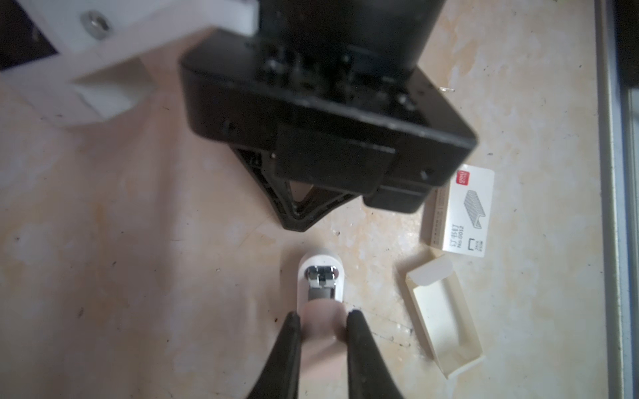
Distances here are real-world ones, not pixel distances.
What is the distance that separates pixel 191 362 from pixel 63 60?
15.8 cm

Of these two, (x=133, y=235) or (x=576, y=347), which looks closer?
(x=133, y=235)

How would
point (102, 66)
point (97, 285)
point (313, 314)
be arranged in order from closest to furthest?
point (102, 66), point (313, 314), point (97, 285)

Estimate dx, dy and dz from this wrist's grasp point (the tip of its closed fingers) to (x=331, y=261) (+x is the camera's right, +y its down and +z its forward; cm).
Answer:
(0.6, -1.3, 4.7)

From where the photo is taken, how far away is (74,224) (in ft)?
0.468

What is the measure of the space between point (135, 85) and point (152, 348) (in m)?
0.147

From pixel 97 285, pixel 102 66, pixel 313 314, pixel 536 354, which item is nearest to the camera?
pixel 102 66

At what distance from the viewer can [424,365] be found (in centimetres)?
15.7

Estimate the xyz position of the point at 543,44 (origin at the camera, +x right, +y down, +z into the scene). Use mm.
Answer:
(169, -109, 173)

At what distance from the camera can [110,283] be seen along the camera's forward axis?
0.143 m

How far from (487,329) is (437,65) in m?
0.182

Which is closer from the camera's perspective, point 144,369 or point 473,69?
point 144,369

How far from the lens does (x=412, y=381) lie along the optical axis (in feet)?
0.511

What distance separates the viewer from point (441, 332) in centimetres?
15.7

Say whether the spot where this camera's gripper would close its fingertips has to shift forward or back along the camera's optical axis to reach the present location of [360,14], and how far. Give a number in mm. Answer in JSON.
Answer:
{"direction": "back", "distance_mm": 43}

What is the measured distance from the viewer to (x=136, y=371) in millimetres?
142

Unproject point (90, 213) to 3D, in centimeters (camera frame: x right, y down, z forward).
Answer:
(-14.9, 1.0, 14.3)

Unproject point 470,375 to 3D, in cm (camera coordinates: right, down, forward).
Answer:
(10.3, 11.8, 15.9)

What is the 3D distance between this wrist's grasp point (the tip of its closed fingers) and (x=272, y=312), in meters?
0.069

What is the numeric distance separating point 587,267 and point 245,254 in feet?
0.823

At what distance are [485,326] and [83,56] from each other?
0.795ft

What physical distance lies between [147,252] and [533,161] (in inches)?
10.95

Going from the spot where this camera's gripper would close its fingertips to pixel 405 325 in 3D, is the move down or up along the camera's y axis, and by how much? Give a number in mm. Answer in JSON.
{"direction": "down", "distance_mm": 33}

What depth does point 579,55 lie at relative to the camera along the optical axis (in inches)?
6.89

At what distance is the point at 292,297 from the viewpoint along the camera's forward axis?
0.497 feet

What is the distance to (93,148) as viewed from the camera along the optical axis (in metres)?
0.145
